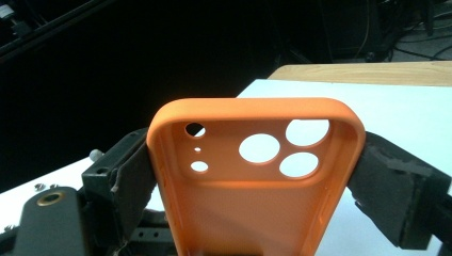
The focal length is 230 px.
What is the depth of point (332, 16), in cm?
132.0
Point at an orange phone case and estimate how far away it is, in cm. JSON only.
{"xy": [246, 209], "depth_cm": 10.9}
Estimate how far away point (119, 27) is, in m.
0.896
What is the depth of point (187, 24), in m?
1.096
